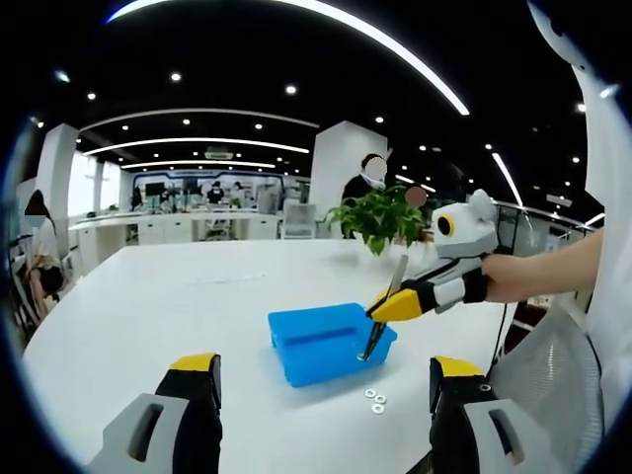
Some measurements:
1. Say the depth of point (212, 347). Use a full sentence.
Relative to the camera, point (212, 347) sits at a depth of 10.8 in.
2. Point (304, 166) and point (206, 235): which is further from the camera? Use a full sentence.
Depth comparison of point (304, 166) and point (206, 235): the farther is point (304, 166).
3. Which is the more faraway one, point (189, 295) or point (267, 205)? Use a full sentence.
Between point (267, 205) and point (189, 295), the one that lies farther from the camera is point (267, 205).
4. how far away is point (225, 259) from point (212, 347)
Use a full sentence.
distance from point (212, 347) to point (225, 259) is roughly 20.3 in
5. What's the camera depth reading for point (486, 262)? Use a full sentence.
Point (486, 262) is at a depth of 7.2 in.
